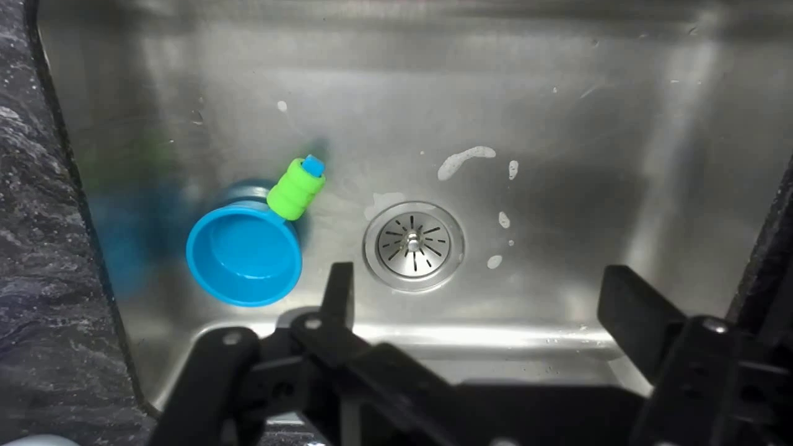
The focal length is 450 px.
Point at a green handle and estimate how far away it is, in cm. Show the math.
Position in the image: (297, 192)
Endpoints: (280, 179), (310, 201)
Size in pixels = √((310 − 280)² + (201 − 179)²) = 37 px
Actual size ≈ 3.6 cm
Distance = focal length × actual size ÷ size in pixels = 450 × 3.6 ÷ 37 = 43.8 cm
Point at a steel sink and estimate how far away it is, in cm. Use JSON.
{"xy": [545, 118], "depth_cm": 44.7}
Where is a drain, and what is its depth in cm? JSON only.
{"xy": [414, 244], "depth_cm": 51.4}
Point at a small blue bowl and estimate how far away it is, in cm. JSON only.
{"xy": [245, 257], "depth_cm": 52.2}
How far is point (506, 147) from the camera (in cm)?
46.1
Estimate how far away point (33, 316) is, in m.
0.393
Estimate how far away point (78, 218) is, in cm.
35.3
